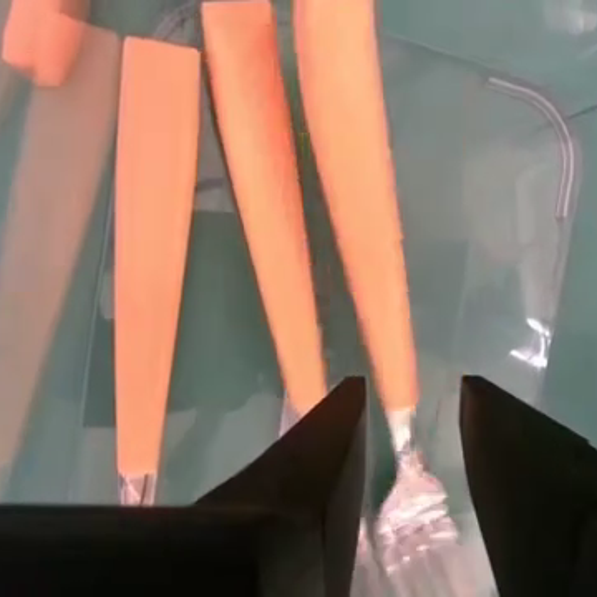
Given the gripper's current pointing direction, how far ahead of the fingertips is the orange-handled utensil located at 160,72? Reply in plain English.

About 2.0 inches along the axis.

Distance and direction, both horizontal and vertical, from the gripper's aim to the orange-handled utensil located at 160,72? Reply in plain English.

Correction is 2.4 inches to the left and 2.5 inches up.

